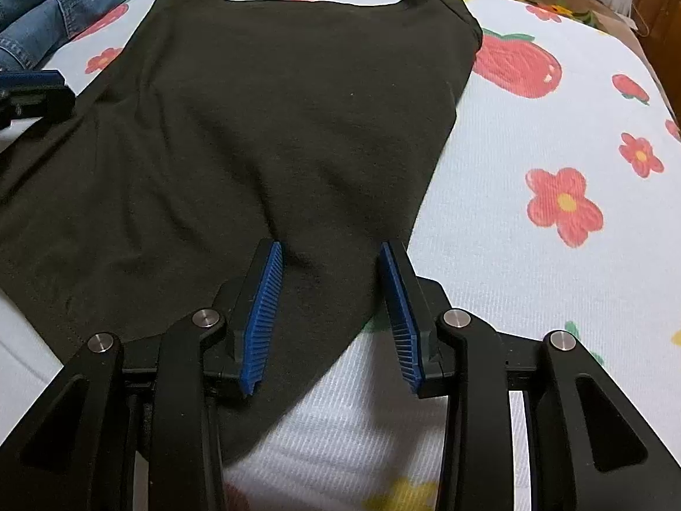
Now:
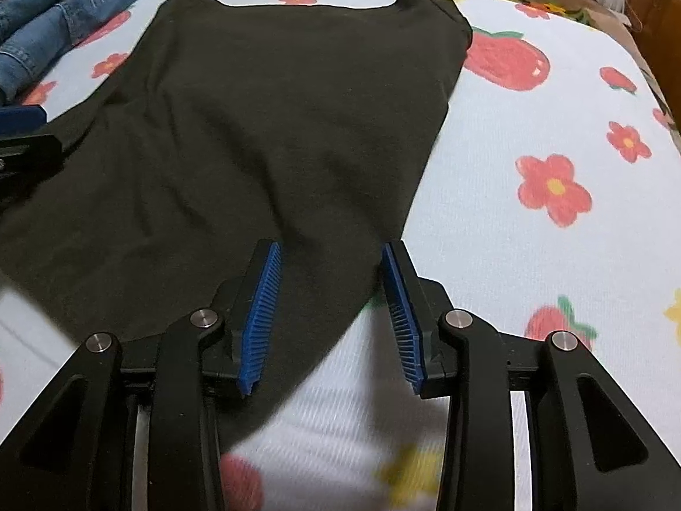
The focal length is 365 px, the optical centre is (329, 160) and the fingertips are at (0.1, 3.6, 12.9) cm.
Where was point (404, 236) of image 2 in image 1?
[409, 246]
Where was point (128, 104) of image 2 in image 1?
[118, 103]
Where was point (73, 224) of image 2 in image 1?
[68, 223]
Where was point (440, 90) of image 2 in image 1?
[449, 95]
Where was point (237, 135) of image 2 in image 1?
[230, 140]
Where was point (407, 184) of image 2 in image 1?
[408, 187]
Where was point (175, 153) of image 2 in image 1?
[166, 156]
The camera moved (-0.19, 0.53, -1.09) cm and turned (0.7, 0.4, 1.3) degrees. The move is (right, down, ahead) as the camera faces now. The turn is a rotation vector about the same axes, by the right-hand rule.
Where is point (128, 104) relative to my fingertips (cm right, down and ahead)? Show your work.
Match in image 1: (118, 103)
Lens distortion: too large to triangulate
Depth by eye ≈ 19.8 cm
Right of the camera ≈ -12.4 cm
Down from the camera ≈ -3.4 cm
From the fingertips = (right, down, depth) - fingertips = (-12.4, -3.4, 19.8) - (0.1, 3.6, 12.9) = (-12.5, -7.0, 6.9) cm
Between the fingers? no
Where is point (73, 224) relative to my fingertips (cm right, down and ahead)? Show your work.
Match in image 1: (68, 223)
Lens distortion: too large to triangulate
Depth by eye ≈ 14.3 cm
Right of the camera ≈ -12.4 cm
Down from the camera ≈ 3.1 cm
From the fingertips = (right, down, depth) - fingertips = (-12.4, 3.1, 14.3) - (0.1, 3.6, 12.9) = (-12.5, -0.5, 1.4) cm
Between the fingers? no
